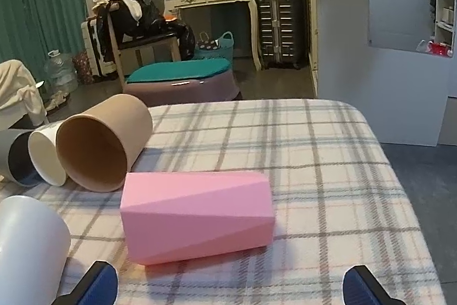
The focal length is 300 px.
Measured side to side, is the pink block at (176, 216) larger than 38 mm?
yes
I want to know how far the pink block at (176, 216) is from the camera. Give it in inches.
7.0 in
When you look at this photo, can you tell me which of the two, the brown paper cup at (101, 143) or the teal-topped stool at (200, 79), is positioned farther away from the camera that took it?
the teal-topped stool
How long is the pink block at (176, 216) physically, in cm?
9.5 cm
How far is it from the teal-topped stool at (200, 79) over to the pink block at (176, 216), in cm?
62.1 cm
